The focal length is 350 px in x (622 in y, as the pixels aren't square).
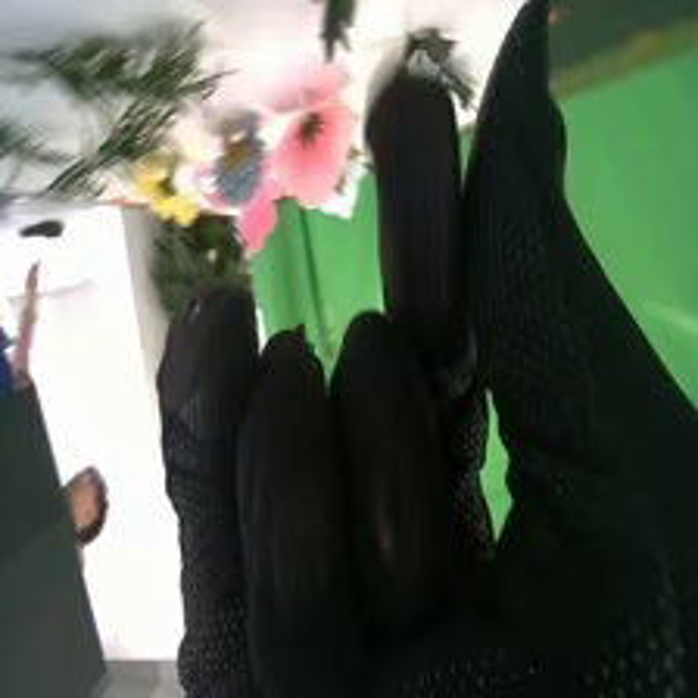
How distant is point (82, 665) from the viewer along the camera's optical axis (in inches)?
26.15

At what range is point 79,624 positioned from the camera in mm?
666

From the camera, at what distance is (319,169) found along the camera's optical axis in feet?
0.704

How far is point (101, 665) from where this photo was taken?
691 mm

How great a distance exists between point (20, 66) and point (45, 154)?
0.067 m

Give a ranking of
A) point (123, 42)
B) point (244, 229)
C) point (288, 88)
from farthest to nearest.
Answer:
point (244, 229) → point (288, 88) → point (123, 42)

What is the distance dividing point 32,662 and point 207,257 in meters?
2.438

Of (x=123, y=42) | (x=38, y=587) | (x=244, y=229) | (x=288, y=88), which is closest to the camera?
(x=123, y=42)

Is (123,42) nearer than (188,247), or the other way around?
(123,42)

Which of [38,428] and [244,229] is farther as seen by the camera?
[38,428]

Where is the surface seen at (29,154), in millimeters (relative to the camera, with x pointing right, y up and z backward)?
(-159, 53, -172)

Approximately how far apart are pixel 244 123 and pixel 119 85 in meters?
0.094

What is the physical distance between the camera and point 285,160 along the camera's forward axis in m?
0.218

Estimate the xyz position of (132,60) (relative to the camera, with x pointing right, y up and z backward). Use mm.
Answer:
(-83, 61, -132)

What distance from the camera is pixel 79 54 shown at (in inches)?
4.87

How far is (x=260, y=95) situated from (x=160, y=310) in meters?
3.097

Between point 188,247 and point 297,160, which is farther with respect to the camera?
point 188,247

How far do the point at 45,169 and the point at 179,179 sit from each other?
3.01 inches

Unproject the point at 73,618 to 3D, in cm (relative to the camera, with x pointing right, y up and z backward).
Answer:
(-52.7, -28.9, -65.9)

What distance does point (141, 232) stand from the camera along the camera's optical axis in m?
2.841

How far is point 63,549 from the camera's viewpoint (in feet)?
2.161

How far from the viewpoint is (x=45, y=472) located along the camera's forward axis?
25.51 inches

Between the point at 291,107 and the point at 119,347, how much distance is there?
3.237 metres
